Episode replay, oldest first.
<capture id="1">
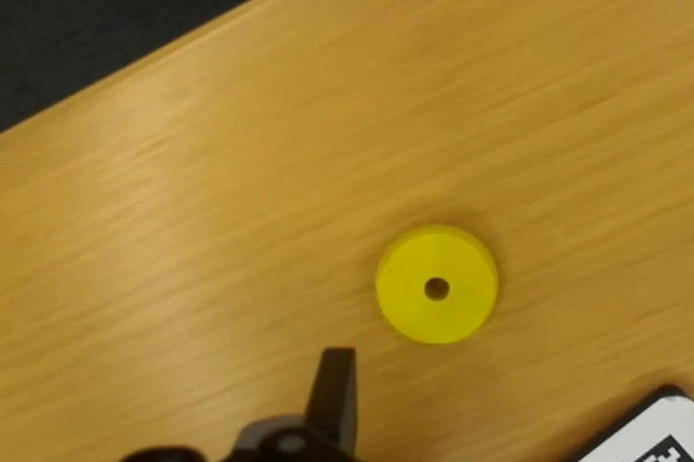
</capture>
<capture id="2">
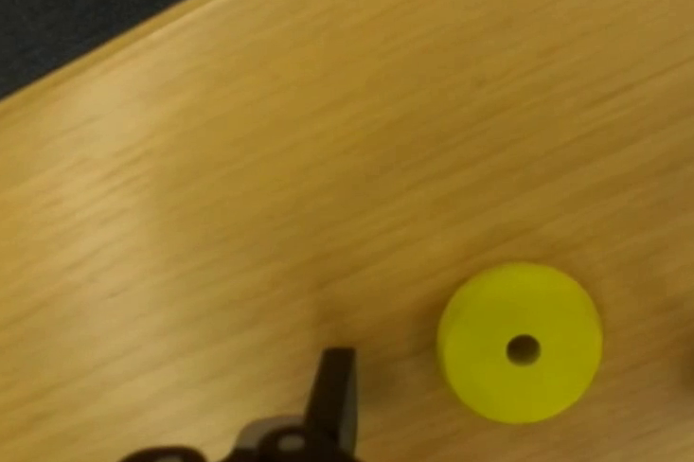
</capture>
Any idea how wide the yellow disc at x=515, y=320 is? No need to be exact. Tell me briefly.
Around 35 mm, I'd say.
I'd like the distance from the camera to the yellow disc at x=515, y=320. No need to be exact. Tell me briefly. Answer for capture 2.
Somewhere near 147 mm.
